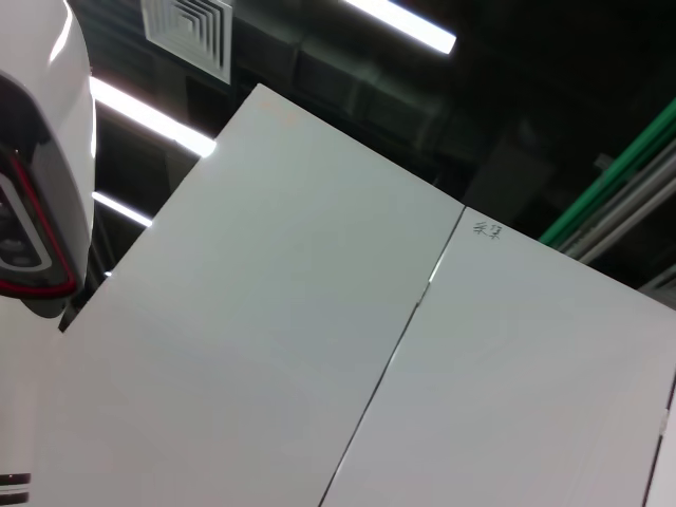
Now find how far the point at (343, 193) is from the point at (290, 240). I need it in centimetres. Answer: approx. 12.1 centimetres
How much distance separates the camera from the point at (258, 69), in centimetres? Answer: approx. 346.5 centimetres
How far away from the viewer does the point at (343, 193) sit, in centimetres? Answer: approx. 100.7 centimetres
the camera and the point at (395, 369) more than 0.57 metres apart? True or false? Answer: true
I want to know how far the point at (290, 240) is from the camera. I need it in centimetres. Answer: approx. 95.4 centimetres
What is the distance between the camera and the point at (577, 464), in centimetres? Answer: approx. 90.6 centimetres
